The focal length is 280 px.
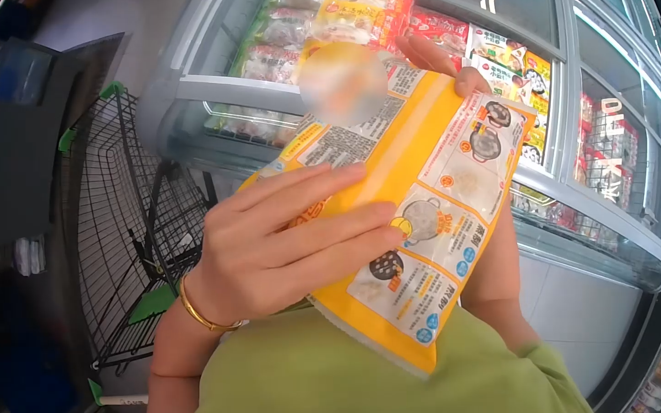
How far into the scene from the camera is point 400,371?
137mm

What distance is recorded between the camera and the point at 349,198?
168mm

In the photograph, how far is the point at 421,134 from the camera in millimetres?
184

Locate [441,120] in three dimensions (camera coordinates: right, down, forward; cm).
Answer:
(8.0, -6.5, 18.8)

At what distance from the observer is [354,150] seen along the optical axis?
7.32 inches

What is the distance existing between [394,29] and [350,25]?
0.128 metres

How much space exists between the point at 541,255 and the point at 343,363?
0.721m

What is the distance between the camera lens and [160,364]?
22.1 cm

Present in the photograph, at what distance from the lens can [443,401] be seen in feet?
0.399

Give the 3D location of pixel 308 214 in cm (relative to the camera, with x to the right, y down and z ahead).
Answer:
(-1.3, 0.5, 16.7)

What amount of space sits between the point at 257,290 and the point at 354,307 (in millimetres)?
59

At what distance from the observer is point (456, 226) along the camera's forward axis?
0.524 ft

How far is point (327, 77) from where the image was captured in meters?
0.569

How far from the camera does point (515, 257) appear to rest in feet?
0.924

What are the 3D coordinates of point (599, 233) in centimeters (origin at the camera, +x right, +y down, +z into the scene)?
(109.1, 7.9, 74.4)
